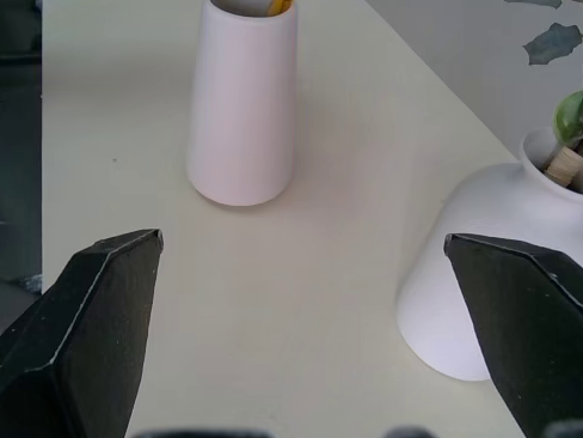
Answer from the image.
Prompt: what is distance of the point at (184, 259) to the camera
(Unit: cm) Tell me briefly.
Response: The point at (184, 259) is at a depth of 30.6 cm.

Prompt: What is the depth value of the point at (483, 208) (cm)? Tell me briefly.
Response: The point at (483, 208) is at a depth of 22.3 cm.

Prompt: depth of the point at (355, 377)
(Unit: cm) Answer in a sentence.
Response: The range from the camera to the point at (355, 377) is 27.4 cm.

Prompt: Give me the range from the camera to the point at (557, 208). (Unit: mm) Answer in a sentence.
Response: Measured from the camera, the point at (557, 208) is 201 mm away.

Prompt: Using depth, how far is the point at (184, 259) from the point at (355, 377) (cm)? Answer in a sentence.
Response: The direct distance between the point at (184, 259) and the point at (355, 377) works out to 12.7 cm.

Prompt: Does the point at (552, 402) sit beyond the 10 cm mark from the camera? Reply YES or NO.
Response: NO

